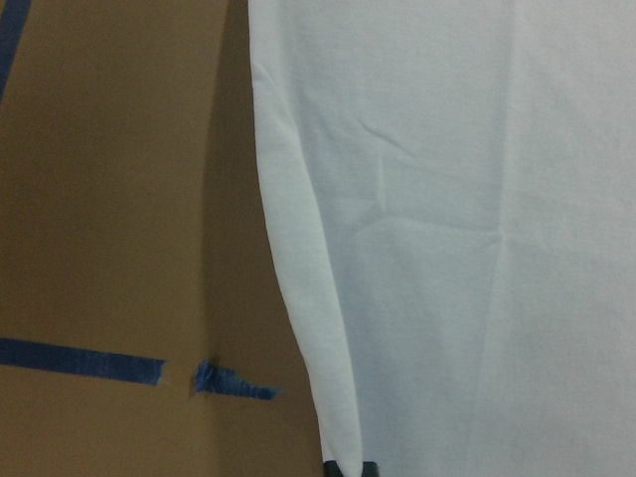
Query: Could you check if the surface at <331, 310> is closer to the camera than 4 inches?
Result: no
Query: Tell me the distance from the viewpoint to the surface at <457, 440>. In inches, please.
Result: around 7.9 inches
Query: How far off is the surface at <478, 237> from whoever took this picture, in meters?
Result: around 0.216 meters
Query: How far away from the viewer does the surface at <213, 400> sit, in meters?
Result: around 0.188 meters
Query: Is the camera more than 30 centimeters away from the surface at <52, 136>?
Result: no
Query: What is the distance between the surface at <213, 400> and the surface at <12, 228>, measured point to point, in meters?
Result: around 0.108 meters
